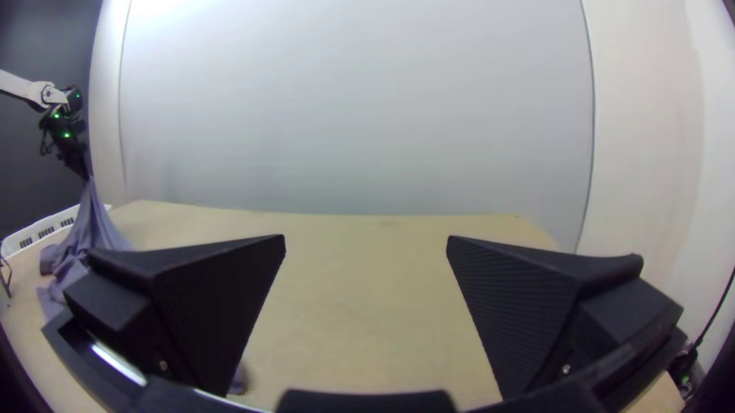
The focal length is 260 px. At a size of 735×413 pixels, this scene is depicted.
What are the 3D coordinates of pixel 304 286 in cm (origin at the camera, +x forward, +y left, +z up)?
(31.6, 8.3, -14.6)

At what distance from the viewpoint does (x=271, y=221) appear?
21.27 inches

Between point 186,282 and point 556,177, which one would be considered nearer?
point 186,282

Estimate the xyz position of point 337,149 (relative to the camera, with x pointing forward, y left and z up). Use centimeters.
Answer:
(67.6, 8.0, 6.7)

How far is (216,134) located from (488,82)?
2.621 feet

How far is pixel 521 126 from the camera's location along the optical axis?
594mm

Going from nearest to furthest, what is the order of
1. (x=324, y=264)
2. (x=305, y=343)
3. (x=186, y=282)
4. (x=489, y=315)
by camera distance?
1. (x=186, y=282)
2. (x=489, y=315)
3. (x=305, y=343)
4. (x=324, y=264)

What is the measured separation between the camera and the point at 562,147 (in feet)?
1.916

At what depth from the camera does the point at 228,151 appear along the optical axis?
0.726 metres

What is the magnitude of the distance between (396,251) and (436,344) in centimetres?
20.4

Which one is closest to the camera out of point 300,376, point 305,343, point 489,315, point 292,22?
point 489,315

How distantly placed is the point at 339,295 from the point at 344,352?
0.311 feet

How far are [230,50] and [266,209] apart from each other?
1.655 ft

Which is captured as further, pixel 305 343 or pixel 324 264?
pixel 324 264

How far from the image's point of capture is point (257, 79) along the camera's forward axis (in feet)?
2.177

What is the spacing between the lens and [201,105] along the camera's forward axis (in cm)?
70.8

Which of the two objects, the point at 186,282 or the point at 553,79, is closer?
the point at 186,282

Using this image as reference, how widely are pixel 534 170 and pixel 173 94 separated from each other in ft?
3.894

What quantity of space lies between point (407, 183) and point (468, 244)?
23.02 inches

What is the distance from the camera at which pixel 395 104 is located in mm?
630

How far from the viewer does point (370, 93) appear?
2.077ft

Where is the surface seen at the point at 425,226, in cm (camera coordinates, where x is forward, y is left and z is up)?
(49.7, -11.1, -9.8)

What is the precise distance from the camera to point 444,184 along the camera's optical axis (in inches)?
25.85
